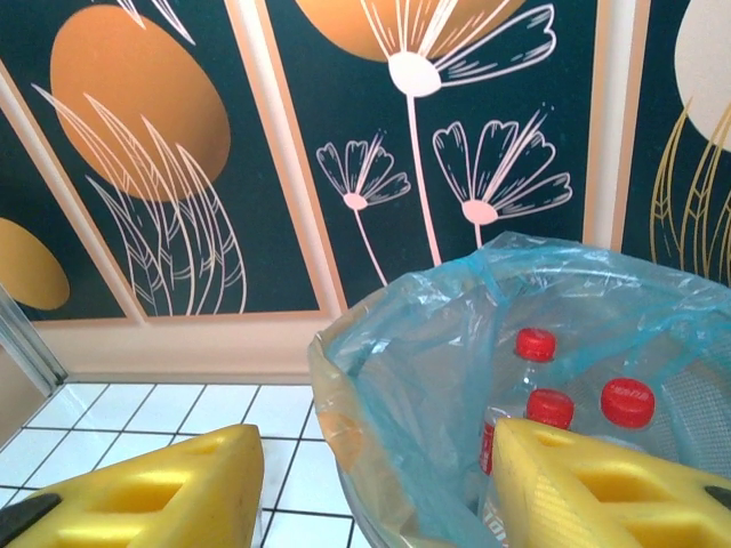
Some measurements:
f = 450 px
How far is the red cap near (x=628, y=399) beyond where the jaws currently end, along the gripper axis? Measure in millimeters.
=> The remaining forward travel before the fingers are even with the red cap near (x=628, y=399) is 153 millimeters.
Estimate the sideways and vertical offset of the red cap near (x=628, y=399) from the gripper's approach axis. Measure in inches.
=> The alignment correction needed for the red cap near (x=628, y=399) in gripper coordinates is 6.5 inches right and 4.8 inches down.
